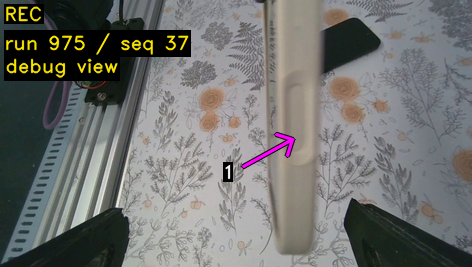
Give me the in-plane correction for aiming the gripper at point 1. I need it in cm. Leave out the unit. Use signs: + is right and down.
(+1.4, -4.1)
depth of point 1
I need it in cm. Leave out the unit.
6.8
